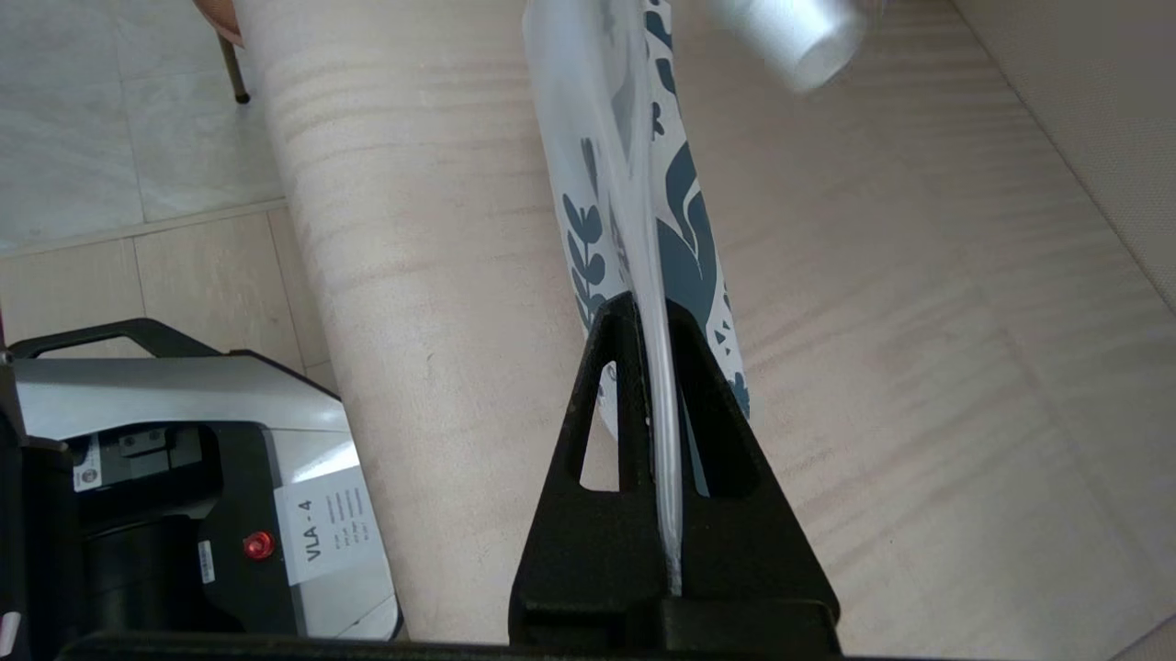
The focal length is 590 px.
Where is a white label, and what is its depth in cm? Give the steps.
Location: (324, 506)
Edges: (311, 479), (337, 570)
Apparent size = √((337 − 311)² + (570 − 479)²) = 95 px
True size ≈ 10.3 cm
Distance = focal length × true size / apparent size = 590 × 10.3 / 95 = 64.0 cm
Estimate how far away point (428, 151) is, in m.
0.227
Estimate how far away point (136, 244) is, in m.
0.990
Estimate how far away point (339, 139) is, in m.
0.225
